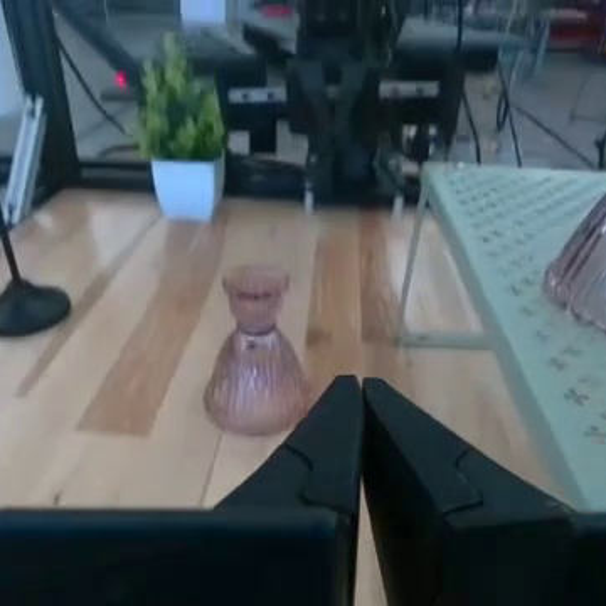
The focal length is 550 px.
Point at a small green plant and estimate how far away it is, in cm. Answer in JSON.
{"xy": [182, 128], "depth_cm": 53.8}
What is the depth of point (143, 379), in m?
0.370
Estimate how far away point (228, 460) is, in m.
0.314
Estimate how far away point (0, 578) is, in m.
0.037
